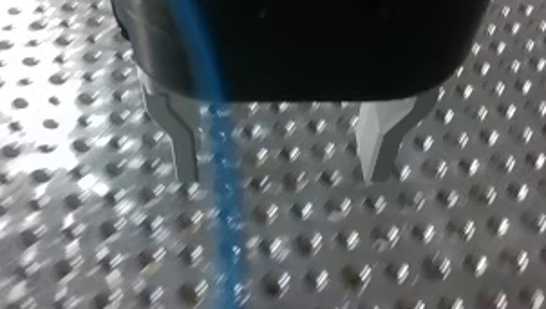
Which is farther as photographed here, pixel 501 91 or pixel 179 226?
pixel 501 91

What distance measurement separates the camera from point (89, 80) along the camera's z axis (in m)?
0.25

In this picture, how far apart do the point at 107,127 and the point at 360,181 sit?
108mm

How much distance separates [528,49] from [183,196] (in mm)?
186

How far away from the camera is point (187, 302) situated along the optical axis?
7.15 inches

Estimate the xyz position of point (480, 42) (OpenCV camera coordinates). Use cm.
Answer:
(10.2, -5.6, 28.0)

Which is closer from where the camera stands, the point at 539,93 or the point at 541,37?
the point at 539,93

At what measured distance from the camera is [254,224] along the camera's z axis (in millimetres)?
203

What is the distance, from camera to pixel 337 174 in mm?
220

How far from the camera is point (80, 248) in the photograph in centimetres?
19.2

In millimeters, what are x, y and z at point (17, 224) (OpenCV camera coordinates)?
(-94, 26, 197)

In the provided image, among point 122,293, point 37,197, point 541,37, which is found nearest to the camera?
point 122,293

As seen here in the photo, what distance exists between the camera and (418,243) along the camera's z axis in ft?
0.66

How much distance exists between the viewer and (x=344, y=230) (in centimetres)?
20.4

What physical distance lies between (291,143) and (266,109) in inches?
0.88

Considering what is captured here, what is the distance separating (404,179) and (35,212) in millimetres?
142

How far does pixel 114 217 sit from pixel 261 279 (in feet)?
0.20

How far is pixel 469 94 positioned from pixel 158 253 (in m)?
0.16

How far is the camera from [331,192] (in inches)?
8.44

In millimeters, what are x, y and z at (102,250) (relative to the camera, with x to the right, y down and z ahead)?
(-61, 34, 193)

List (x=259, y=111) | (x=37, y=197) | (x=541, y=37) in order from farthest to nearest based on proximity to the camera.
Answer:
(x=541, y=37), (x=259, y=111), (x=37, y=197)

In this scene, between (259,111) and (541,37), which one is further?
(541,37)

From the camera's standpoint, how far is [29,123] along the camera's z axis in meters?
0.23
